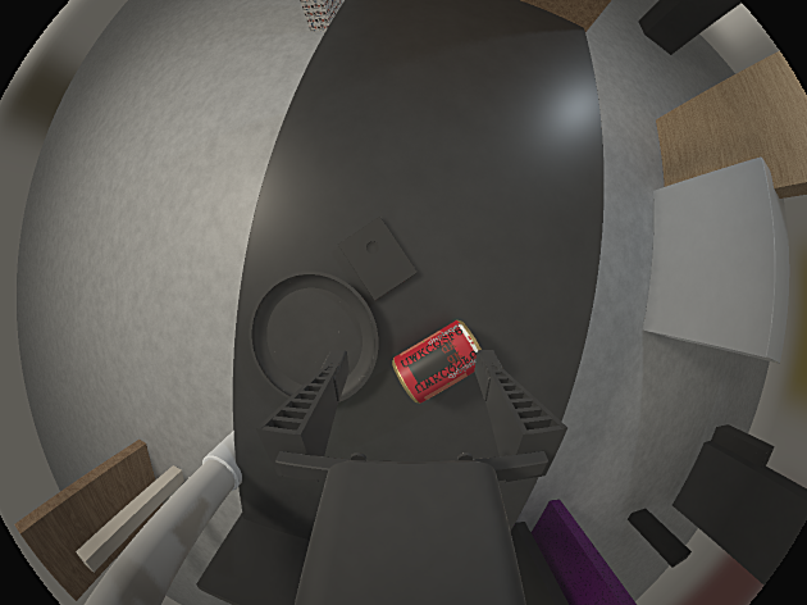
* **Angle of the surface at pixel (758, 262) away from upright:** 0°
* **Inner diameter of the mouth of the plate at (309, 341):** 19.4 centimeters
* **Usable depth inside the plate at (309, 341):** 1.5 centimeters
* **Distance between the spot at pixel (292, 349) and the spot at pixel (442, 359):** 22.8 centimeters
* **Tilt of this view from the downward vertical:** 4°
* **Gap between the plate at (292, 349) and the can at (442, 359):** 2.4 centimeters
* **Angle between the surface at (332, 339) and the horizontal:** 0°
